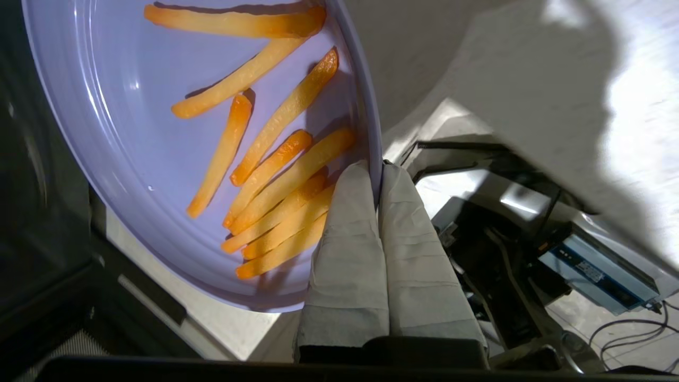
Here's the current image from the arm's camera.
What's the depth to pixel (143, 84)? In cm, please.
18.3 cm.
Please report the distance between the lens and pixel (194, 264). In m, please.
0.191 m.
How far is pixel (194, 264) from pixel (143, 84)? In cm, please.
10.2 cm.
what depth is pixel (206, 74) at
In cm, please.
16.5 cm.
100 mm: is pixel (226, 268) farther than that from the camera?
Yes.
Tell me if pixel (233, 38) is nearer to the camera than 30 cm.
Yes.
